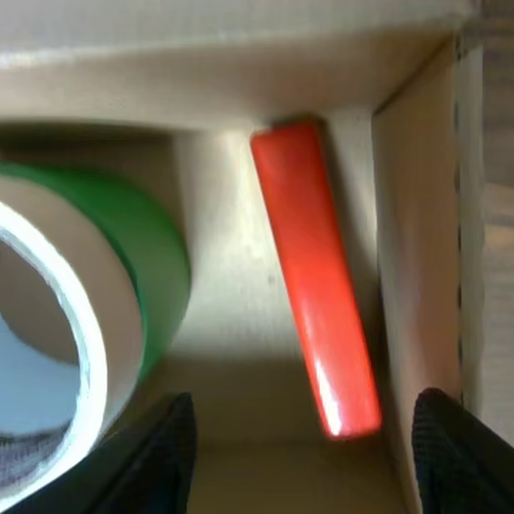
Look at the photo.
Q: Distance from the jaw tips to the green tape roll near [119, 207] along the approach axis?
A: 2.7 inches
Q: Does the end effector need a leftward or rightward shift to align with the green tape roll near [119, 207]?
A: left
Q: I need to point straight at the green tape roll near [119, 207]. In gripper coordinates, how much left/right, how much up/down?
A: left by 2.3 inches and up by 0.9 inches
